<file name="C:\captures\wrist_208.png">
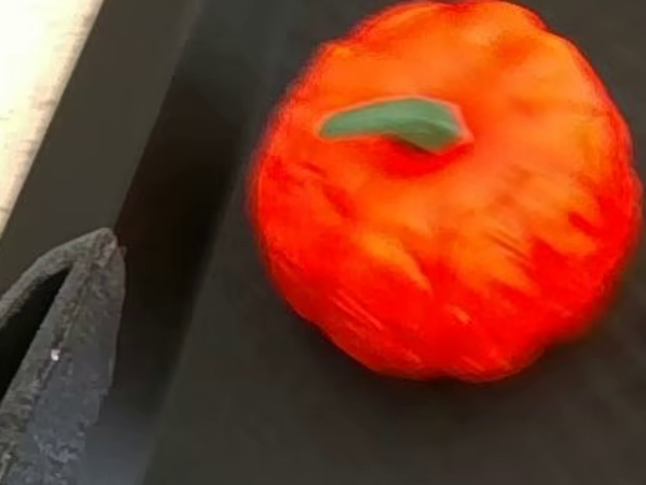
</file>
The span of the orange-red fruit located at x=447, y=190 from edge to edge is 79 mm.
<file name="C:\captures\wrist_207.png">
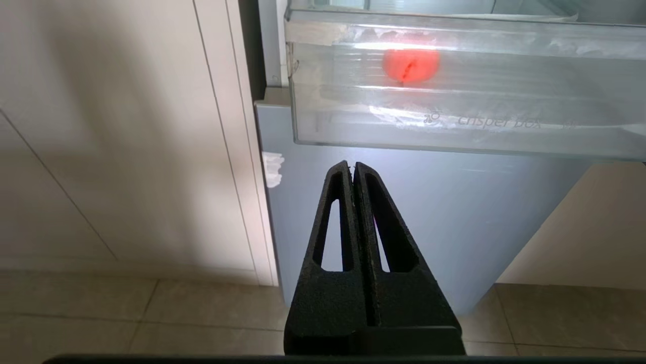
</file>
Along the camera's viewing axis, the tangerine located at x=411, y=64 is 317 mm out.
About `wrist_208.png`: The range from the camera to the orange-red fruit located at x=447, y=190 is 180 mm.
